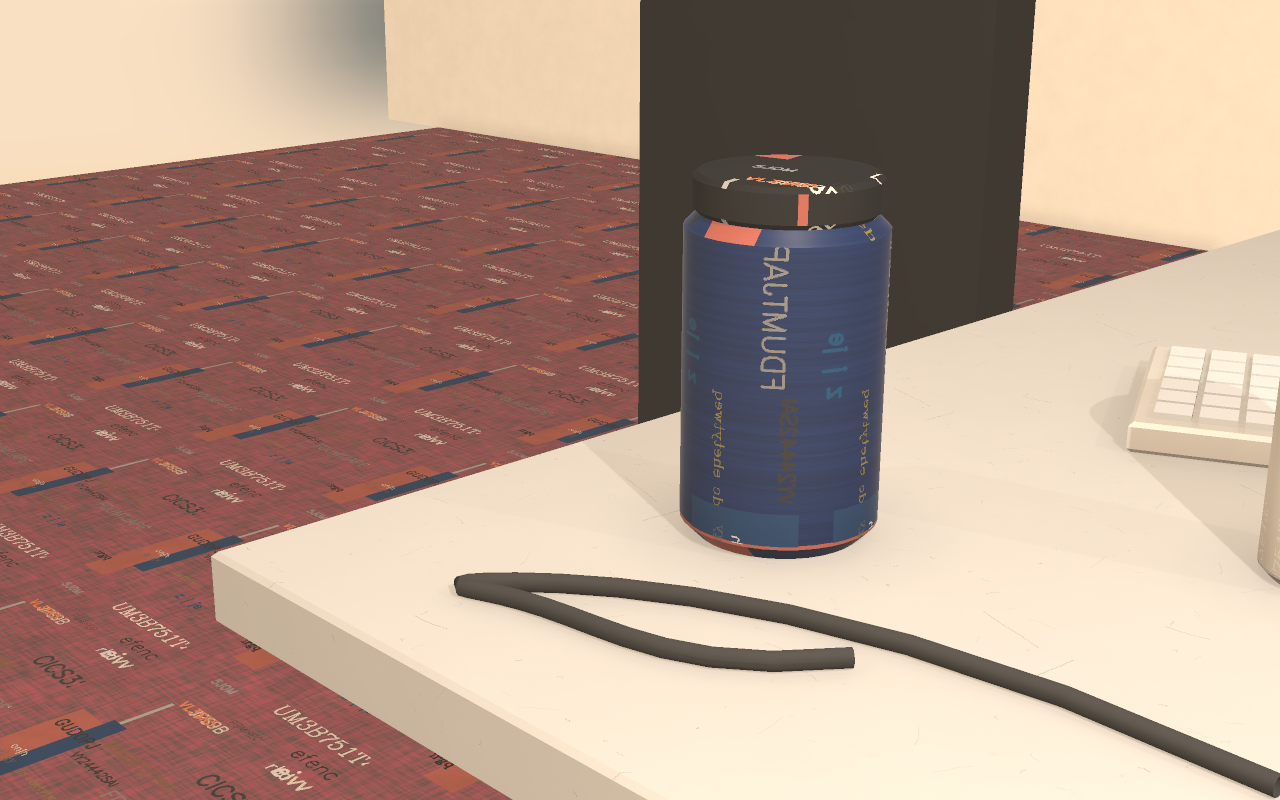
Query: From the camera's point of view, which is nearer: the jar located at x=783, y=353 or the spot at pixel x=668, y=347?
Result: jar located at x=783, y=353
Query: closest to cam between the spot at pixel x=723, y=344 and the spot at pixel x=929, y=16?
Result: spot at pixel x=723, y=344
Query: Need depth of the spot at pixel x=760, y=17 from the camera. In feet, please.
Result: 6.9
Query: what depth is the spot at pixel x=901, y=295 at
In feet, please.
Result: 6.7
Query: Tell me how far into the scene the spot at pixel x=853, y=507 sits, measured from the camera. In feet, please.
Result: 2.1
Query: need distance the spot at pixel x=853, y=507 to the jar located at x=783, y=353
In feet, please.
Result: 0.2
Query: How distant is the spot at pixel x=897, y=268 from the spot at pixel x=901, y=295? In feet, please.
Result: 0.1
